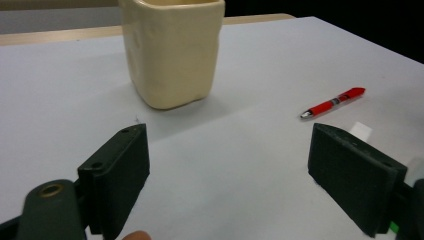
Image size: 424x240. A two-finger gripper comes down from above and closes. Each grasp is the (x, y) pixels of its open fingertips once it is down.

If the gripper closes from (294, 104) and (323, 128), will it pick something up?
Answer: No

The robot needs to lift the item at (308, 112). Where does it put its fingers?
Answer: [[323, 97], [344, 111]]

